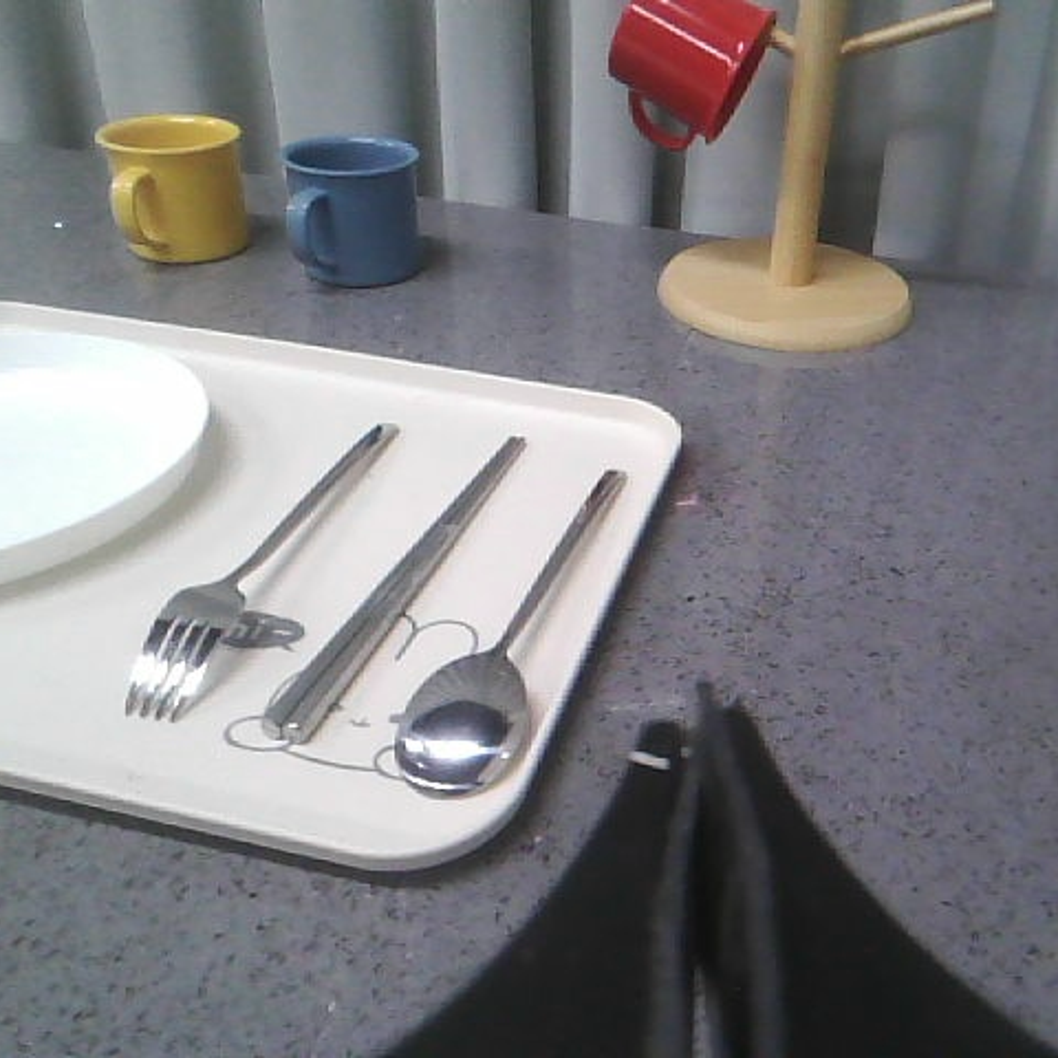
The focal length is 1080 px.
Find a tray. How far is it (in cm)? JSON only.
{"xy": [62, 629], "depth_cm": 36.5}
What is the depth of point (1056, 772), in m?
0.336
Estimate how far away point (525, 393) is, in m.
0.505
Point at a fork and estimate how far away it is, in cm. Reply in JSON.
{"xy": [199, 616], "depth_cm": 35.9}
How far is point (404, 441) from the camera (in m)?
0.477
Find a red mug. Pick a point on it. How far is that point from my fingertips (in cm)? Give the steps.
Where the fingertips would meet: at (708, 801), depth ≈ 11.7 cm
Red mug: at (684, 56), depth ≈ 55.7 cm
Forward = object depth - fingertip depth = 55.7 - 11.7 = 44.0 cm
Right of the fingertips ≈ -0.1 cm
Down from the fingertips ≈ -26.0 cm
Total distance = √(forward² + right² + down²) = √(44.0² + (-0.1)² + (-26.0)²) = 51.1 cm
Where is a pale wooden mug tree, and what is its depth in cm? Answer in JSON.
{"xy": [792, 292], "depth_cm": 62.3}
